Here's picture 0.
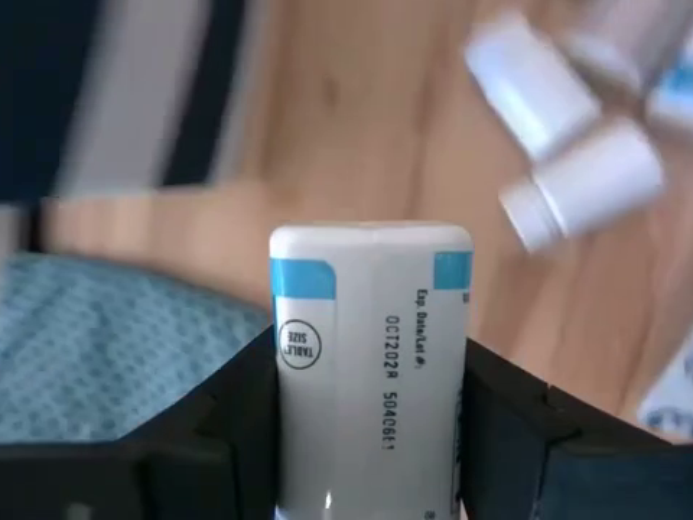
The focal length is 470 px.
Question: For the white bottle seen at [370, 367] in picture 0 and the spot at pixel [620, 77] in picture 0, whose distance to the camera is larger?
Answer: It would be the spot at pixel [620, 77] in picture 0.

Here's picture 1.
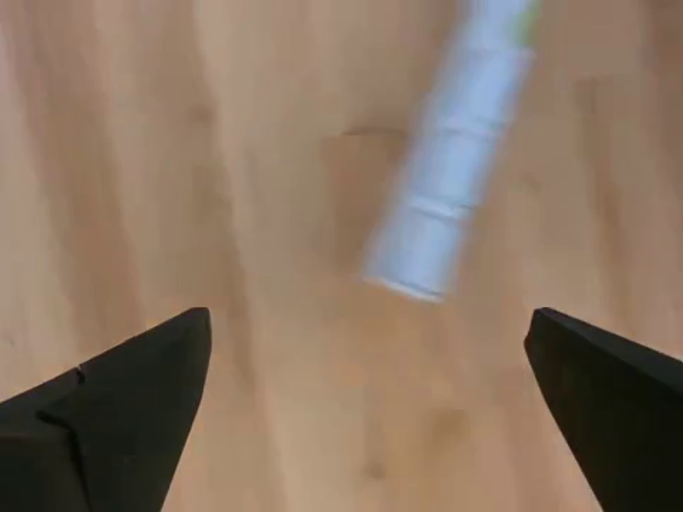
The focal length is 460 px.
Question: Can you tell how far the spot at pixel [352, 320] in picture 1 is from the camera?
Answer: 22.8 cm, roughly.

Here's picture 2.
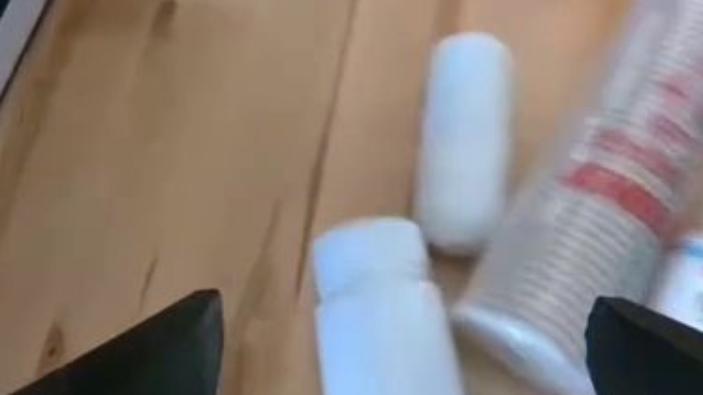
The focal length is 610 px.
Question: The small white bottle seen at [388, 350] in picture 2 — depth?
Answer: 17.9 cm.

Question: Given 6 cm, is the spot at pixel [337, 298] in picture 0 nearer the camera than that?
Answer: No

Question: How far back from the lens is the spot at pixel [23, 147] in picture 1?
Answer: The depth is 20.2 cm.

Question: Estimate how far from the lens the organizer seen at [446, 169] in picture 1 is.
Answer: Maybe 23.6 cm.

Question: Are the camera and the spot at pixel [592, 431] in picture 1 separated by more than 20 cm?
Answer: No

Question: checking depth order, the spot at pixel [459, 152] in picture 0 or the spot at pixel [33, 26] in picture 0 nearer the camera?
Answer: The closer one is the spot at pixel [33, 26] in picture 0.

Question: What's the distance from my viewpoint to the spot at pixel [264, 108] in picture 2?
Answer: Roughly 25.8 cm from the viewpoint.

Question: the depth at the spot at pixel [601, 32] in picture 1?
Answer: Around 25.0 cm.

